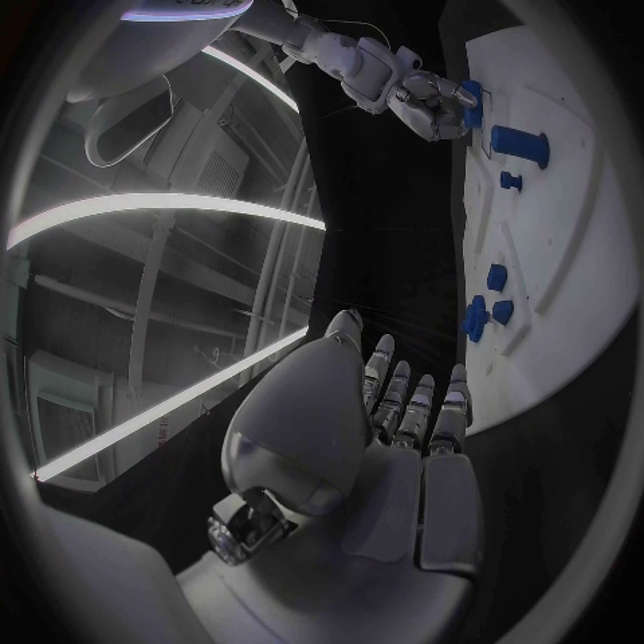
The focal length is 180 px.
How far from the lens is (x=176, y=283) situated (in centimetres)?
166.6

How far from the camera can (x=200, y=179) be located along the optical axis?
1.57 metres

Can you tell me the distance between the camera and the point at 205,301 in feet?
6.56

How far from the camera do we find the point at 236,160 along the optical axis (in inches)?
74.42

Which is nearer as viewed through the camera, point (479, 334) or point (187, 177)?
point (479, 334)

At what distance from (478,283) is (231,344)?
2.75 meters

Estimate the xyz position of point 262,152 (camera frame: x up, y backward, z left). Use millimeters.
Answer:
(2055, -2199, 944)

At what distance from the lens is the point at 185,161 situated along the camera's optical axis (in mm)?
1362

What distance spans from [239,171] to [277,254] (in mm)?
1079

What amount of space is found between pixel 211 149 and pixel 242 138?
554mm

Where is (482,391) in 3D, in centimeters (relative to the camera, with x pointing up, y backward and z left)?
(-6.6, -16.9, -19.1)

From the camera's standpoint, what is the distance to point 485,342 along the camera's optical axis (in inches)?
7.14

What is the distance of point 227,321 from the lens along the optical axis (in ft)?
7.47

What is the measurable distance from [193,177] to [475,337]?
2.51 meters

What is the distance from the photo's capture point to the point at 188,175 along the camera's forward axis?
1.44 m

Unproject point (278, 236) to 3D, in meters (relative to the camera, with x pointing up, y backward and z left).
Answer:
(0.914, -2.262, 0.618)

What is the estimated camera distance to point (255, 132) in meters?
1.99

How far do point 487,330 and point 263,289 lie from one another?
2.31 meters

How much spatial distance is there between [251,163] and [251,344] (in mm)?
2066
